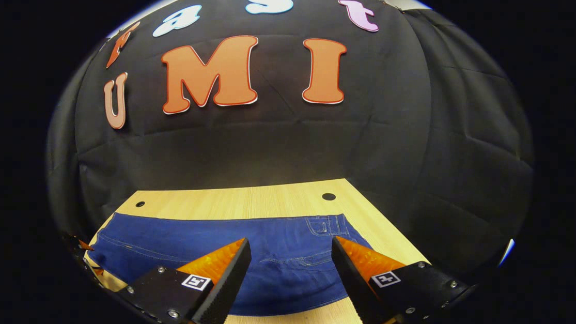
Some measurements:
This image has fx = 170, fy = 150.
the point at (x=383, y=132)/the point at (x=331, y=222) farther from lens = point at (x=383, y=132)
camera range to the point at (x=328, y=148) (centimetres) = 56.5
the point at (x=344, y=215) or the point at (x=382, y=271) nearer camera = point at (x=382, y=271)
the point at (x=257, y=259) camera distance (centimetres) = 29.1
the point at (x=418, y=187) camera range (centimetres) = 54.9
